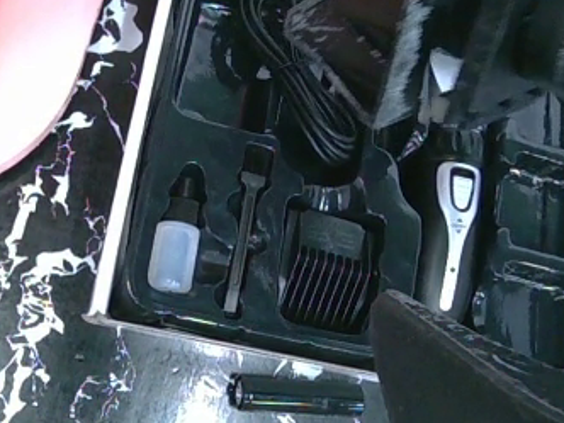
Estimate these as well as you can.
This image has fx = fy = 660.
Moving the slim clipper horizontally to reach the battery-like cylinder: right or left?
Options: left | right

left

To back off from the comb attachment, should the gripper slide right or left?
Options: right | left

left

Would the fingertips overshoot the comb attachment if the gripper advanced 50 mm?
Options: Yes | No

No

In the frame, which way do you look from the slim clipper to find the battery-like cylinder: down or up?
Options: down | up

down

